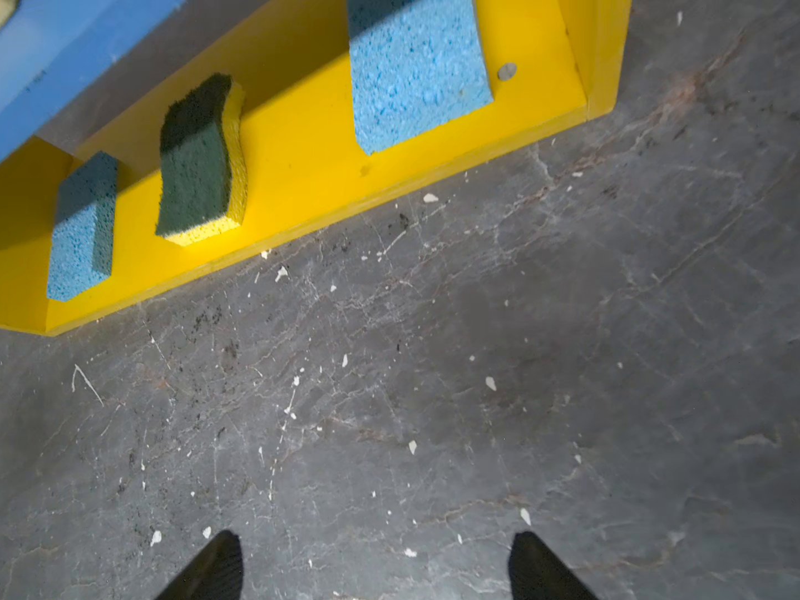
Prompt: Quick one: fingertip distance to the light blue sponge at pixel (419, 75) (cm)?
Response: 21.5 centimetres

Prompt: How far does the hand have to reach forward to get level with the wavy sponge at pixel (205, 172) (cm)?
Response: 21.9 centimetres

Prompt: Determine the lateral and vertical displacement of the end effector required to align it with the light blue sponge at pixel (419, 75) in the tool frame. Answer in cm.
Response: 2.0 centimetres right; 11.5 centimetres up

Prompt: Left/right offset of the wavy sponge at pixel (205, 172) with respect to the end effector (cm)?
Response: 12.5 centimetres left

